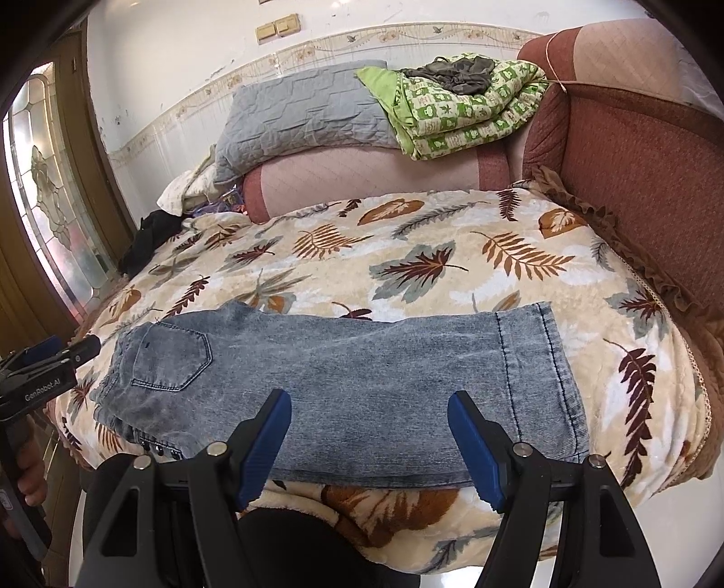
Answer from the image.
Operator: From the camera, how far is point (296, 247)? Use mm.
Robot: 553 mm, roughly.
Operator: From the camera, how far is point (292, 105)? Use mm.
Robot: 614 mm, roughly.
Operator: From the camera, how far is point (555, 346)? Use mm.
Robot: 229 mm, roughly.
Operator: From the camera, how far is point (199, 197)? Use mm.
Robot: 758 mm, roughly.
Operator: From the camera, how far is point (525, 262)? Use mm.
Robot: 380 mm, roughly.
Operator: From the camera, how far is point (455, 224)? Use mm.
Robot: 493 mm, roughly.
